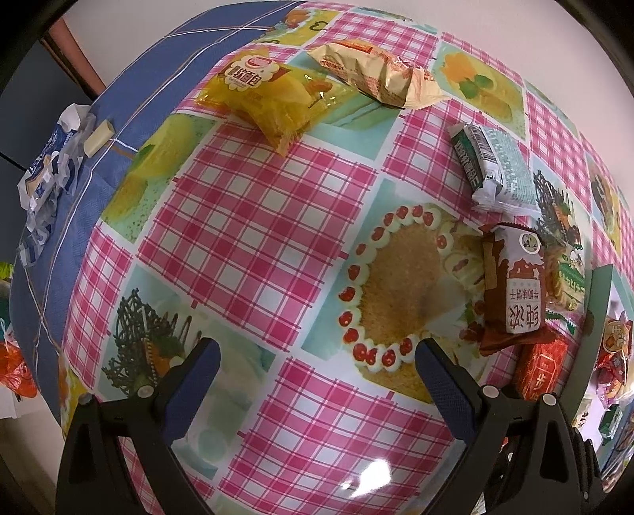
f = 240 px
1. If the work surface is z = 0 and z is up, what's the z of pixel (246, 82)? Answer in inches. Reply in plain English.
It's 1.7 inches up.
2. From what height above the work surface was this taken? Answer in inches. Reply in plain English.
The camera is at 5.1 inches.
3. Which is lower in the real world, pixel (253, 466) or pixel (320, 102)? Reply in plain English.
It's pixel (253, 466).
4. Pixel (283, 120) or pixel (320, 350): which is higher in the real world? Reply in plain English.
It's pixel (283, 120).
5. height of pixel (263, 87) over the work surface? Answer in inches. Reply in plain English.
Its height is 1.7 inches.
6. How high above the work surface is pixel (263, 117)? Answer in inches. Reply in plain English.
It's 1.3 inches up.
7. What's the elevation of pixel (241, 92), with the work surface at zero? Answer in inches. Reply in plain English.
It's 1.6 inches up.
